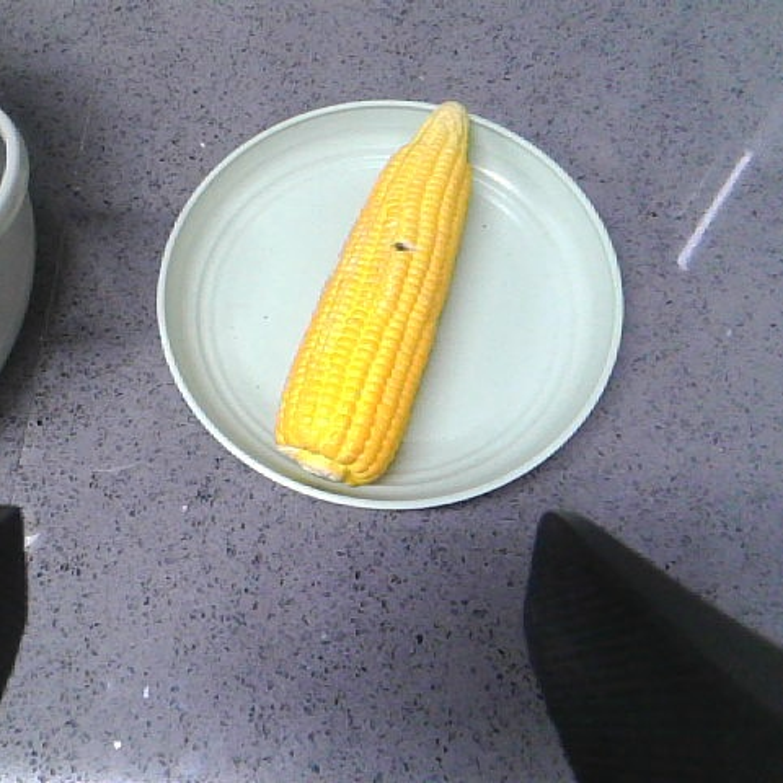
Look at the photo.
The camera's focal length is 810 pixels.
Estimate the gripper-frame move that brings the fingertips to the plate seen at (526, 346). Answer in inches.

Move 4.2 in right, 1.9 in down and 9.1 in forward.

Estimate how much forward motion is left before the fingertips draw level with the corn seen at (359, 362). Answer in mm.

About 190 mm, forward only.

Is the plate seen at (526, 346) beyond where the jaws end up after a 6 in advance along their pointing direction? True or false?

True.

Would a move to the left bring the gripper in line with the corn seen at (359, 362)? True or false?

False.

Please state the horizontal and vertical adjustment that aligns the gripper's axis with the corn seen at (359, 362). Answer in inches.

To center the corn seen at (359, 362) on the tool axis, the gripper moves 1.2 in right and 1.6 in down.

